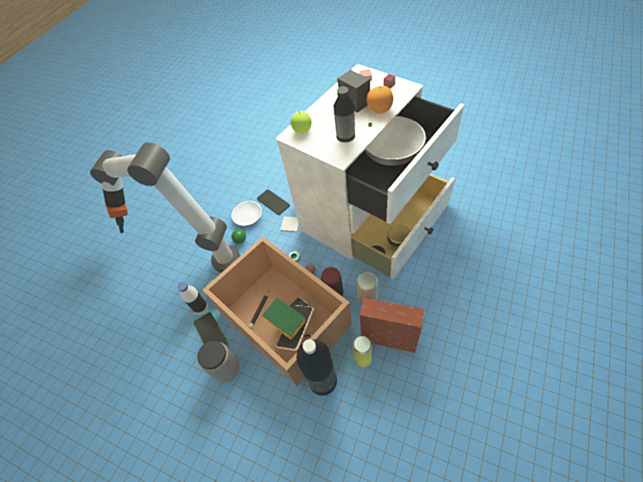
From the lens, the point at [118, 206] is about 4.5 feet away.
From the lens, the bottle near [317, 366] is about 3.2 feet away.
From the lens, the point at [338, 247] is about 4.7 feet away.
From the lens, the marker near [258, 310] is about 4.4 feet away.
